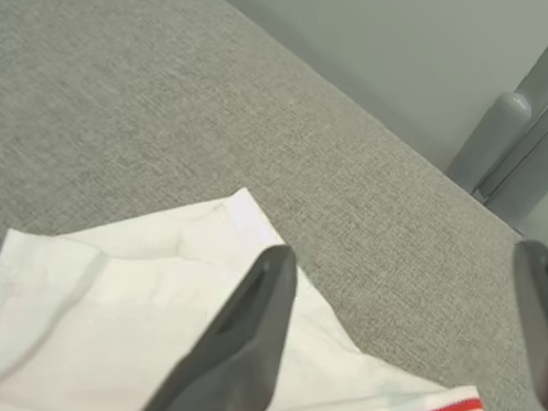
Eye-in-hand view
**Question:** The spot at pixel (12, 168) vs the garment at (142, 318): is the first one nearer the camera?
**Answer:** nope

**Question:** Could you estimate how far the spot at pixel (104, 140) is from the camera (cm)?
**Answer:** Around 23.7 cm.

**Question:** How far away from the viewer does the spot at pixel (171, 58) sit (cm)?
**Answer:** 27.6 cm or so.

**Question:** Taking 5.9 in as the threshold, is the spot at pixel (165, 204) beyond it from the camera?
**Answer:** yep

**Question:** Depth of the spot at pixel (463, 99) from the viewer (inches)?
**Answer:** About 21.8 in.

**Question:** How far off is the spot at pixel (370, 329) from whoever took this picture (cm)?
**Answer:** The camera is 21.5 cm from the spot at pixel (370, 329).

